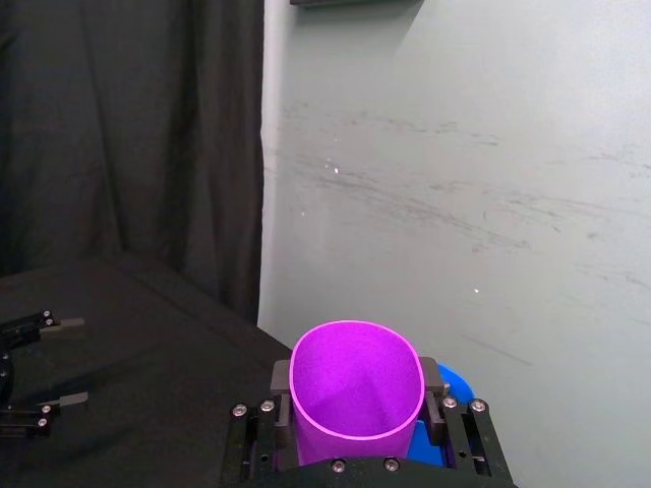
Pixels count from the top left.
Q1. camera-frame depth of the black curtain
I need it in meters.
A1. The black curtain sits about 0.720m away.

